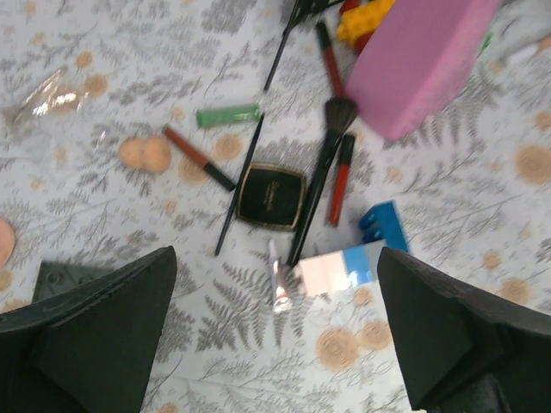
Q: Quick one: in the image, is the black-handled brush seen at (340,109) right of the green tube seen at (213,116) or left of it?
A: Right.
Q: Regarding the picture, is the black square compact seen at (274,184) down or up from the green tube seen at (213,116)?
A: Down.
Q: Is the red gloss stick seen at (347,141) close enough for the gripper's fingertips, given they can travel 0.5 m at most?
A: Yes.
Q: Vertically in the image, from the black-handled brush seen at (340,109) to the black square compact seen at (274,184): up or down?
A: Down.
